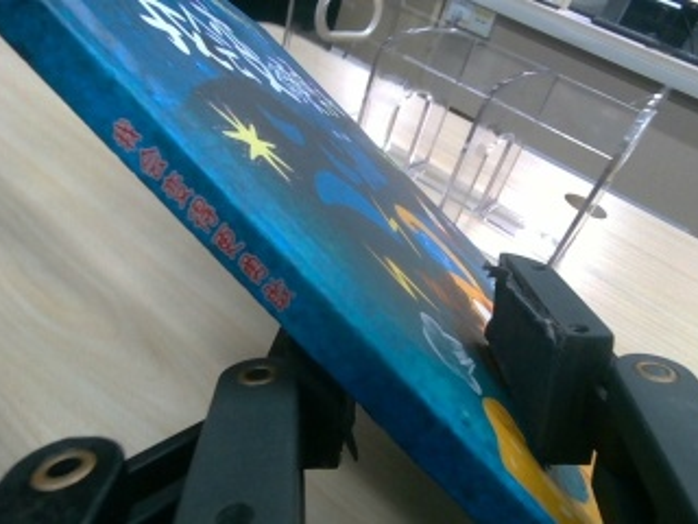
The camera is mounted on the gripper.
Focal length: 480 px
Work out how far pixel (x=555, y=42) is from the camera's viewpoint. 1.456m
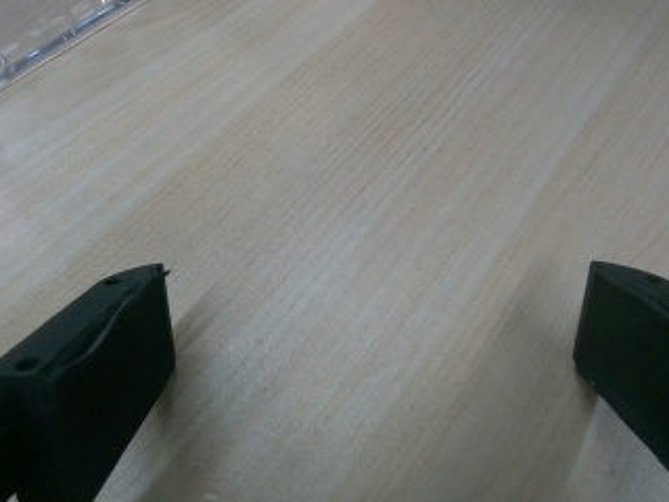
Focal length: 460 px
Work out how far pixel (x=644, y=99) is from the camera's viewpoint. 0.148m
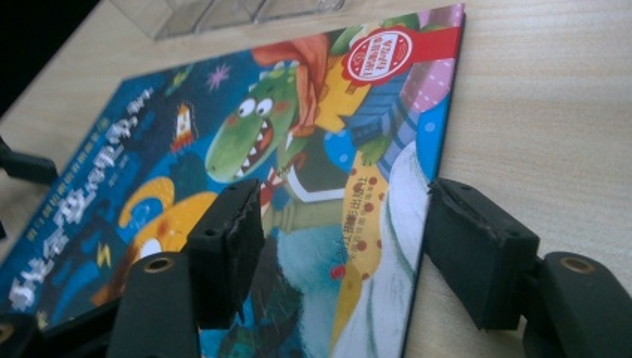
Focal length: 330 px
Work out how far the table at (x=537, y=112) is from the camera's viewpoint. 0.117m
